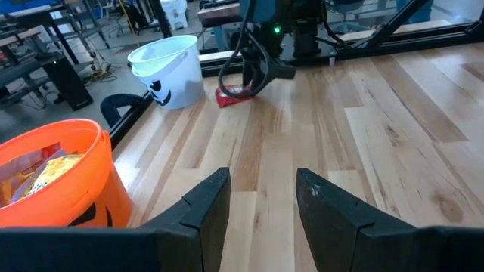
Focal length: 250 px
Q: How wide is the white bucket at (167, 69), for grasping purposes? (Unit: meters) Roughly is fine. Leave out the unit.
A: 0.12
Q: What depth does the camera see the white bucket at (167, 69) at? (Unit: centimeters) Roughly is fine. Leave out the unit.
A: 46
